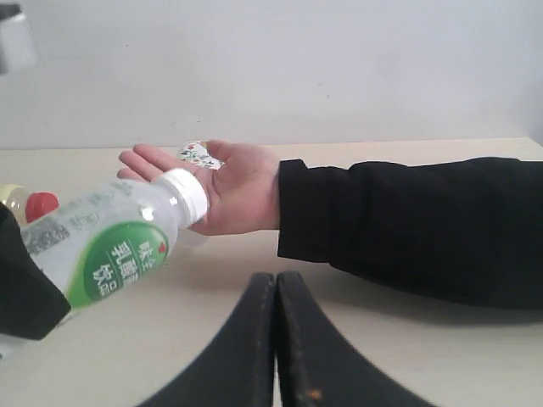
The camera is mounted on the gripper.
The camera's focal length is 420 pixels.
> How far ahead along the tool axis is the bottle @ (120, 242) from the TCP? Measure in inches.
3.8 inches
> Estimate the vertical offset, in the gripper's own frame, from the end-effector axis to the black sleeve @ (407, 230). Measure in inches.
Down by 2.7 inches
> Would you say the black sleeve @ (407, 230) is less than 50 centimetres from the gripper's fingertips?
Yep
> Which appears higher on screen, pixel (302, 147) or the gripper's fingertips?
Pixel (302, 147)
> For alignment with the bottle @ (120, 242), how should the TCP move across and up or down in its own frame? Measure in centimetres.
Left by 7.9 centimetres / down by 3.0 centimetres
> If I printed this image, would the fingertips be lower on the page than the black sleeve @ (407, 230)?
Yep
